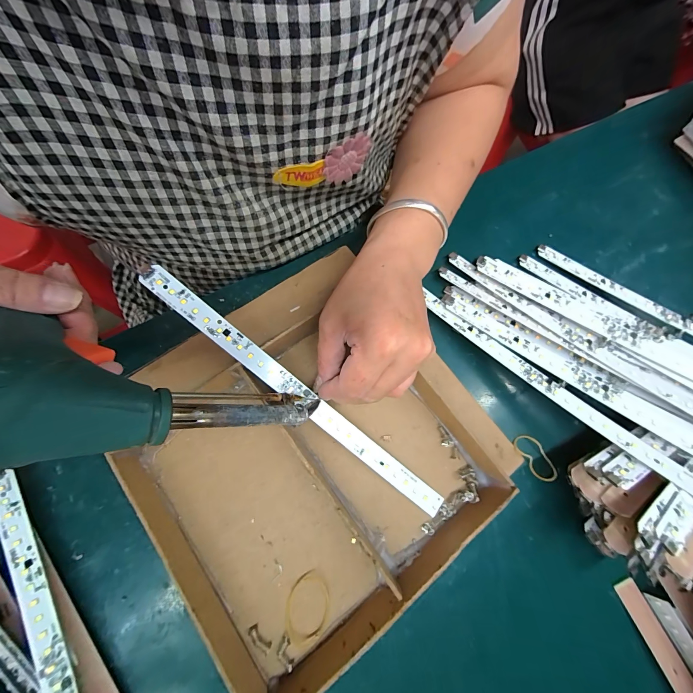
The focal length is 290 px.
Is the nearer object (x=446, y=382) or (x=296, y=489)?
(x=296, y=489)

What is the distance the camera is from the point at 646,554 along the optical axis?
0.187 meters

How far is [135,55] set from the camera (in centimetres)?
13.2

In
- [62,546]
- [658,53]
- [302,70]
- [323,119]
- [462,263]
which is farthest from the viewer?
[658,53]

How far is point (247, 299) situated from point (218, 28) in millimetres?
179

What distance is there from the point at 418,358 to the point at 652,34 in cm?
101.5

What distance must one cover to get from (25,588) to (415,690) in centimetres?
27.1

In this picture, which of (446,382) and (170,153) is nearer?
(170,153)

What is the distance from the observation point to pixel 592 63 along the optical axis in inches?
25.28

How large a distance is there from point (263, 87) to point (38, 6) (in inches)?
3.46

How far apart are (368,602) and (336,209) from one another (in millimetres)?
312

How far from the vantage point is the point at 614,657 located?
222 millimetres

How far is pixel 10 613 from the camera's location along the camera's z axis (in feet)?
0.635

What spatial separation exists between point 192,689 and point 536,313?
39.1 cm

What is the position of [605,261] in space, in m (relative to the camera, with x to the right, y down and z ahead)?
(0.278, -0.091, 0.315)

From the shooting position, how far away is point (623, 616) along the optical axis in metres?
0.228

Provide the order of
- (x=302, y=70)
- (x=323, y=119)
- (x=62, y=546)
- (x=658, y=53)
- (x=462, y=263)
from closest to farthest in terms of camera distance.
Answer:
1. (x=302, y=70)
2. (x=323, y=119)
3. (x=62, y=546)
4. (x=462, y=263)
5. (x=658, y=53)

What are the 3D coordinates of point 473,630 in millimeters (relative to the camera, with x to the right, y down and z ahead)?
(94, 211, 218)

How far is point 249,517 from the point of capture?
225 millimetres

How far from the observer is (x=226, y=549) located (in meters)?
0.218

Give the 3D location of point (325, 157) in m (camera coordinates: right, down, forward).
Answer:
(-0.014, -0.126, 0.196)

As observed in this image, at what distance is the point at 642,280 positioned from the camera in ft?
1.021

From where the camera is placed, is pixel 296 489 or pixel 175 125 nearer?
pixel 175 125
